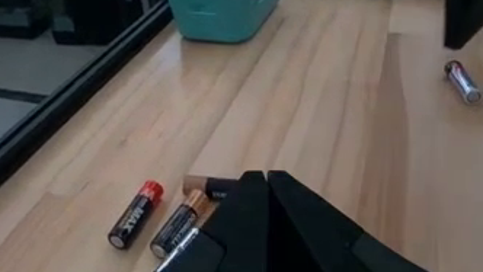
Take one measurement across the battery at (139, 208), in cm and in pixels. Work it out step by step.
Real size ≈ 4.8 cm
Opposite edges: (114, 246), (157, 184)
Size in the image = sqrt((157 - 114)^2 + (246 - 184)^2) = 75 px
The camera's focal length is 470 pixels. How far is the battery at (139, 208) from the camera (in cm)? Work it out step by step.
Depth = focal length * real size / size in the image = 470 * 4.8 / 75 = 30.1 cm
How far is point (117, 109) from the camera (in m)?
0.42
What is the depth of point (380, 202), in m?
0.29
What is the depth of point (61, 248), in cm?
28.9
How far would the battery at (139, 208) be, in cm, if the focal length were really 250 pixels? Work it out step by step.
Depth = focal length * real size / size in the image = 250 * 4.8 / 75 = 16.0 cm
